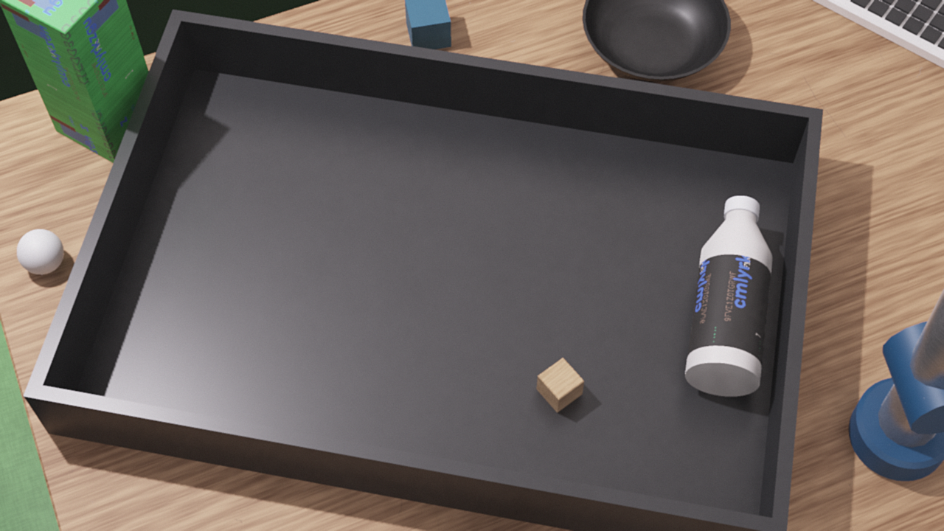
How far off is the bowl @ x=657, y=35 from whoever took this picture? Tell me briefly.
About 4.5 feet.
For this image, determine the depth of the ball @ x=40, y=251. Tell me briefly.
Its depth is about 4.0 feet.
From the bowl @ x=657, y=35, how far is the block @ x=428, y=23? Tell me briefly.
About 0.7 feet.
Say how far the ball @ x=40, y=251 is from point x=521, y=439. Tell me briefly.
1.5 feet
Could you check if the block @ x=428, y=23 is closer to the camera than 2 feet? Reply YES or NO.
NO
